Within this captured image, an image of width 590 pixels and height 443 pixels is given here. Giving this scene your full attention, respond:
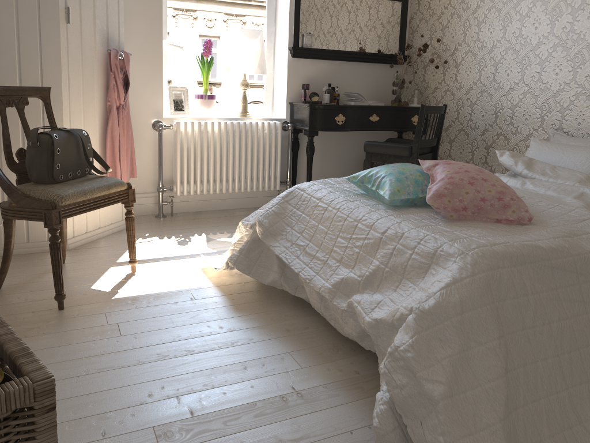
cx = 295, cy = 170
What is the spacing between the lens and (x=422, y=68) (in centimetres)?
421

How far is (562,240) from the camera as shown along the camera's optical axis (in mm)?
1506

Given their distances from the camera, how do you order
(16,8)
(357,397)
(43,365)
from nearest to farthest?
(43,365) → (357,397) → (16,8)

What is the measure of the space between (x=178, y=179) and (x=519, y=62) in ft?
7.94

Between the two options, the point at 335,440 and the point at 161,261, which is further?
the point at 161,261

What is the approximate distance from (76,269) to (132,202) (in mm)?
457

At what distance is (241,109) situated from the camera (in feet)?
12.8

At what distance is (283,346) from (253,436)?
0.49 meters

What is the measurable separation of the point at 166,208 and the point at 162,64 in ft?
3.34

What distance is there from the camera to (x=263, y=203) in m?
4.01

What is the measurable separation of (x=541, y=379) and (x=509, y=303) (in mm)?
195

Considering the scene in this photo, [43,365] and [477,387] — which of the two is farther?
[477,387]

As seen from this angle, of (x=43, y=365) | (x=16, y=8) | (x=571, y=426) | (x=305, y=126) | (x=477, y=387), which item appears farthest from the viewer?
(x=305, y=126)

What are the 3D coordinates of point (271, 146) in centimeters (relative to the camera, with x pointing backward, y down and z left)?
(-384, -18, 18)

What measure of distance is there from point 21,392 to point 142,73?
3.06 metres

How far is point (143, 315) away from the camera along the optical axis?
80.7 inches

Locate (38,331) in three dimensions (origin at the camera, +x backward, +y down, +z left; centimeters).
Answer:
(-189, 60, 95)

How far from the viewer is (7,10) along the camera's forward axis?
8.31 ft

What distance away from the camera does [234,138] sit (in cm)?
372

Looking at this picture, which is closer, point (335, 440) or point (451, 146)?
point (335, 440)

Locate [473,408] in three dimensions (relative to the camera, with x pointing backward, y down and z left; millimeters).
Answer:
(-1132, 529, -398)

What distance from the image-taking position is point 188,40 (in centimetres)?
382

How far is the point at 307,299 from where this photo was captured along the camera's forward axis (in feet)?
6.89
